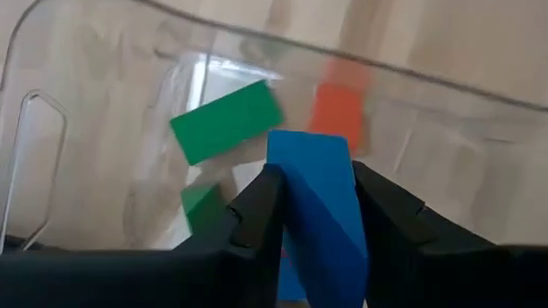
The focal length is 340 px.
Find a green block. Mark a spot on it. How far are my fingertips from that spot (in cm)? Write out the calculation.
Where the fingertips would meet: at (306, 181), depth: about 11.0 cm
Green block: at (241, 115), depth: about 21.4 cm
Forward = object depth - fingertip depth = 21.4 - 11.0 = 10.4 cm
Right of the fingertips: about -3.1 cm
Down from the fingertips: about -2.4 cm
Straight-line distance = sqrt(forward^2 + right^2 + down^2) = sqrt(10.4^2 + (-3.1)^2 + (-2.4)^2) = 11.1 cm
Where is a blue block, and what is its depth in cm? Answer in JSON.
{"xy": [325, 241], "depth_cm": 8.3}
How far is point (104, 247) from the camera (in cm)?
24.3
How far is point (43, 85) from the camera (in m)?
0.232
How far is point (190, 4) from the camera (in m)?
0.225
